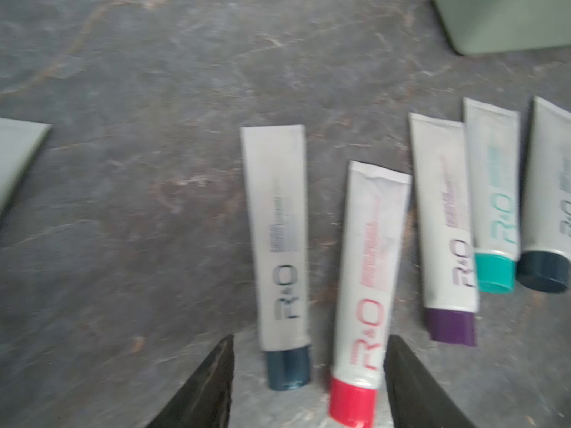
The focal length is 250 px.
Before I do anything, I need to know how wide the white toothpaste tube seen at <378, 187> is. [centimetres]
3.4 cm

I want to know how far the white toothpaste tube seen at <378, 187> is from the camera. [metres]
0.189 m

